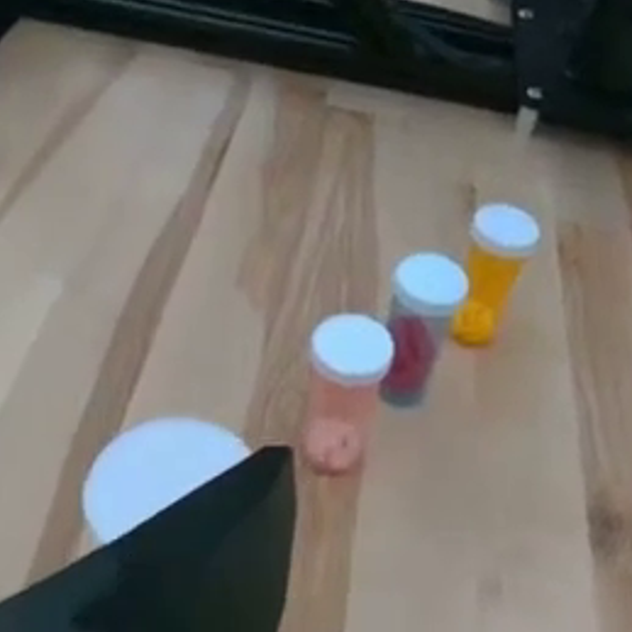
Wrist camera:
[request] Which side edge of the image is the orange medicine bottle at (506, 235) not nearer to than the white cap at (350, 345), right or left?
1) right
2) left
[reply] 2
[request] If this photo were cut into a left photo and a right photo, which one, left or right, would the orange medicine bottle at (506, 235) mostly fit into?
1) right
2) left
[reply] 1
